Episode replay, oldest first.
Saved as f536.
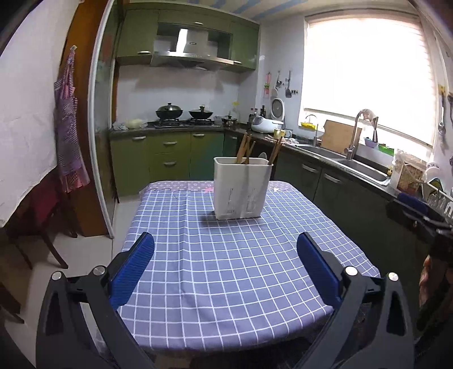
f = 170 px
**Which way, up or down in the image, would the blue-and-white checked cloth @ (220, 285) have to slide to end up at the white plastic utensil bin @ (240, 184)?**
Up

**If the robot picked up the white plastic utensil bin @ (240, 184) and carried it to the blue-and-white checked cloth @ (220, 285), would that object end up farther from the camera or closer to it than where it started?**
Closer

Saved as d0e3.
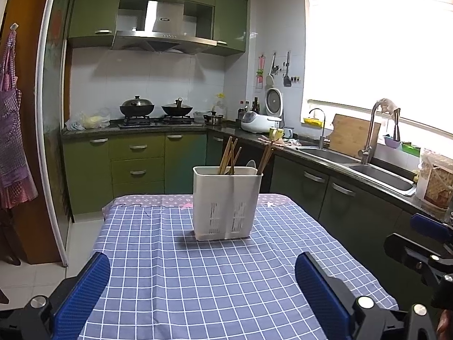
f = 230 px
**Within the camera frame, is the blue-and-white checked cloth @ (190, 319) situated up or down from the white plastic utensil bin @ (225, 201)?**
Down

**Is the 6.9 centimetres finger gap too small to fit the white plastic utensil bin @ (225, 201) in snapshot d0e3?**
Yep

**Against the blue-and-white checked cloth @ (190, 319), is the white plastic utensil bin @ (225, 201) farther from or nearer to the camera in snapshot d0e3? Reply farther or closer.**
Farther

